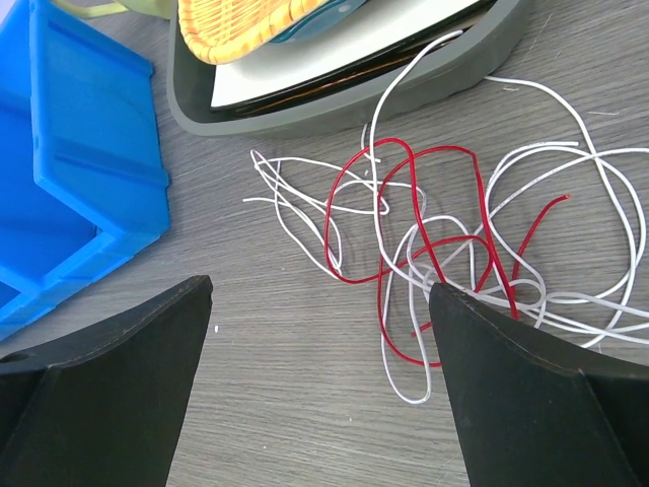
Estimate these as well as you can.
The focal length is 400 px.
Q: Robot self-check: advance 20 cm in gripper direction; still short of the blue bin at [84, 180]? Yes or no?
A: No
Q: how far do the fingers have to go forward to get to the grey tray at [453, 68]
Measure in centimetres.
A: Roughly 9.2 cm
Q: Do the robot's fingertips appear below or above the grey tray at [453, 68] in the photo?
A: Below
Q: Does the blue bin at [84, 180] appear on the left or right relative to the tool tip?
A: Left
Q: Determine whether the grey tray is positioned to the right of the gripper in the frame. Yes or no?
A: Yes
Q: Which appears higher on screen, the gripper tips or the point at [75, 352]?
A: The gripper tips
